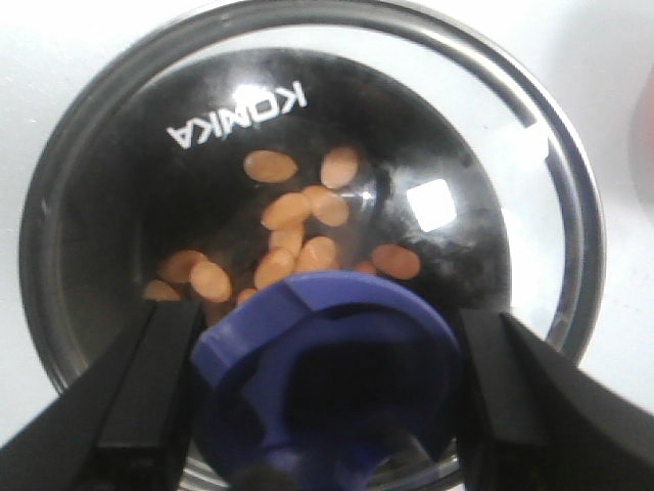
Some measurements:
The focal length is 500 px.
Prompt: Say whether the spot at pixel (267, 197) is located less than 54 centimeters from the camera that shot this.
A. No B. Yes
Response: B

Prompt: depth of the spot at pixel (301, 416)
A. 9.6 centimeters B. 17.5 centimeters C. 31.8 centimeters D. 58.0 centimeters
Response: A

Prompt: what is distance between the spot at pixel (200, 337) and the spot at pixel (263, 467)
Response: 2.8 centimeters

